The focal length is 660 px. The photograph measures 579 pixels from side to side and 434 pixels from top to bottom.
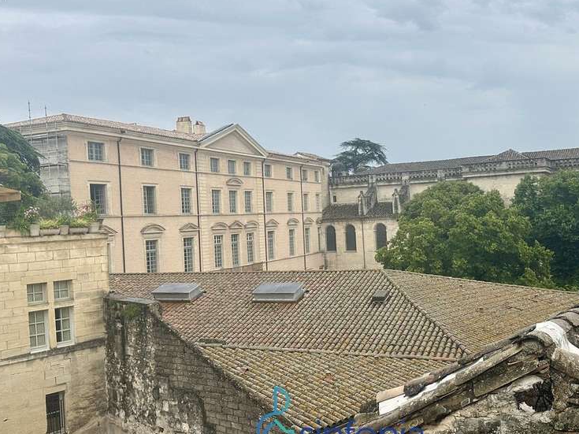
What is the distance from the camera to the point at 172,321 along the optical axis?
1954 centimetres

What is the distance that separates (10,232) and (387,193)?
142 ft

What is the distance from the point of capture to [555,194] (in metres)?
42.8

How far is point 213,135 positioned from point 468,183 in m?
17.9

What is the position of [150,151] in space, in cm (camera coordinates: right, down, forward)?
(-802, -377, 3883)

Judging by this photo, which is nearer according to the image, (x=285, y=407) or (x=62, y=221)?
(x=285, y=407)

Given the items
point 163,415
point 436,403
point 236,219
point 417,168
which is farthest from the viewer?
point 417,168

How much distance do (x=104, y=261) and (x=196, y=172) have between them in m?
22.6

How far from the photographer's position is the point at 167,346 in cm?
1627

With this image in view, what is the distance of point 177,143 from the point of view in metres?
40.2

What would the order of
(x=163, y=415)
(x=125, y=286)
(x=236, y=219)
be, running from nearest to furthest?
(x=163, y=415)
(x=125, y=286)
(x=236, y=219)

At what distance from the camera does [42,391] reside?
1831 cm

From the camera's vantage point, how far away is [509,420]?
4.17m

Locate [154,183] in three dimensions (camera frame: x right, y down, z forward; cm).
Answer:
(-780, -191, 3901)

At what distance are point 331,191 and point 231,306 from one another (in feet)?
138

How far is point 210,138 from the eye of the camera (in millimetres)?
42989

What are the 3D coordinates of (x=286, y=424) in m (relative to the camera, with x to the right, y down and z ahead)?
(-0.06, 3.88, 12.16)

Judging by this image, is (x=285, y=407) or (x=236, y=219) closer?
(x=285, y=407)

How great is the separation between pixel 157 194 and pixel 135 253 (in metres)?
3.84

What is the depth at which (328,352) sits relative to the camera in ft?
51.8

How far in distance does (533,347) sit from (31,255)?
16648 mm

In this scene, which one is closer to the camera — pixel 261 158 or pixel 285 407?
pixel 285 407

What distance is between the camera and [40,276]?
18647mm
